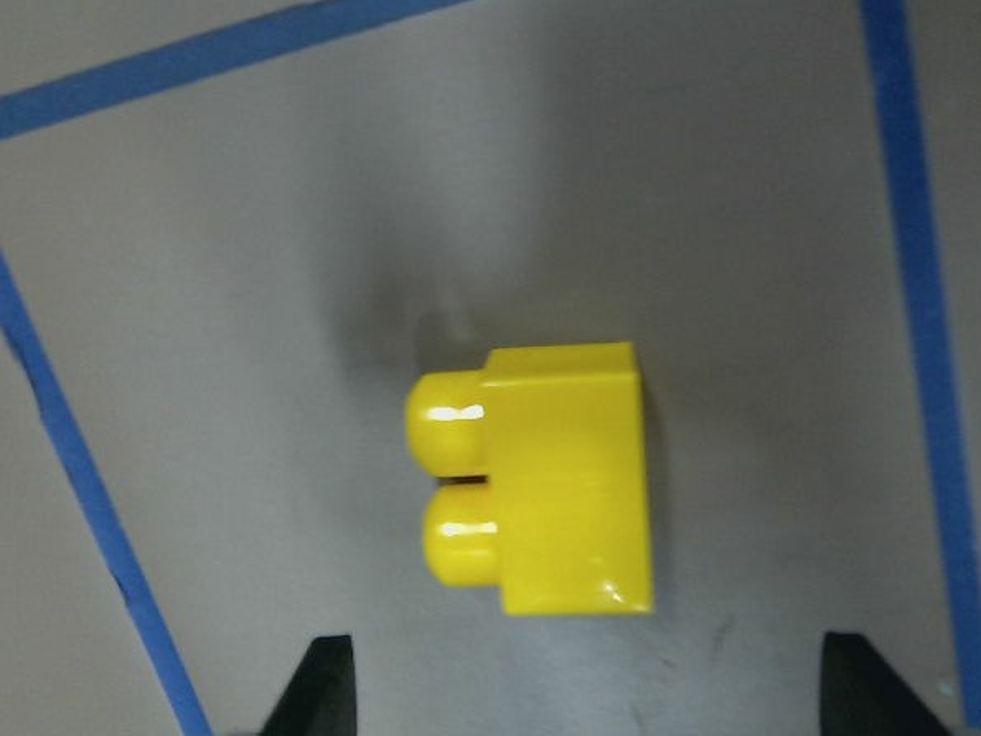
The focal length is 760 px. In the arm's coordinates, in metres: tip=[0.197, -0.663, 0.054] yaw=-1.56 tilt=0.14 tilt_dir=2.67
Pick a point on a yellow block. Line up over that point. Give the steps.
Yellow block: at (548, 527)
Spot straight below the gripper: (590, 581)
Gap right in the image: about -0.010 m
Gap up in the image: about 0.014 m
Image right, in the arm's axes = (cos(yaw), sin(yaw)) = (cos(-1.56), sin(-1.56)) = (0.011, -1.000)
Image up, in the arm's axes = (-sin(yaw), cos(yaw)) = (1.000, 0.011)
Move = gap right * image right + gap up * image up = -0.010 * (0.011, -1.000) + 0.014 * (1.000, 0.011) = (0.014, 0.010) m
Goal = tip + move = (0.197, -0.663) + (0.014, 0.010) = (0.211, -0.653) m
Length of the move = sqrt(0.014^2 + 0.010^2) = 0.017 m
Lined up before the move (within 0.02 m)? 0.017 < 0.02, so yes
